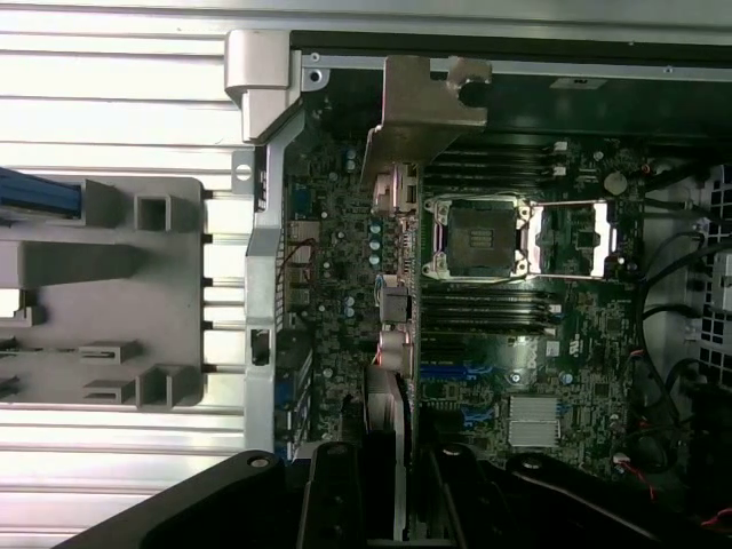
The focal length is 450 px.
Input: Give me the depth of the spot at (x=236, y=95). In meters, please. Use a full sentence.
Output: From where the picture was taken, the spot at (x=236, y=95) is about 0.249 metres away.
Input: Along the viewing direction, how far away is the gpu seen at (x=389, y=400)? In meters, please. Use a full sentence.
Output: Looking through the camera, the gpu seen at (x=389, y=400) is about 0.136 metres away.
Input: camera to the open CPU socket seen at (x=475, y=235) distance pls
In meters, please. Use a full sentence.
Output: The open CPU socket seen at (x=475, y=235) appears at a camera distance of 0.387 metres.
Input: distance from camera to the motherboard seen at (x=344, y=253)? In meters, please. Use a full sentence.
Output: The scene depth at the motherboard seen at (x=344, y=253) is 0.390 metres.
Input: Work out how far the spot at (x=661, y=40) is from the camera's viewpoint. In meters, please. Use a full sentence.
Output: Relative to the camera, the spot at (x=661, y=40) sits at a depth of 0.387 metres.
Input: The spot at (x=663, y=370) is how far from the camera? In meters, please. Use a full sentence.
Output: The depth of the spot at (x=663, y=370) is 0.410 metres.
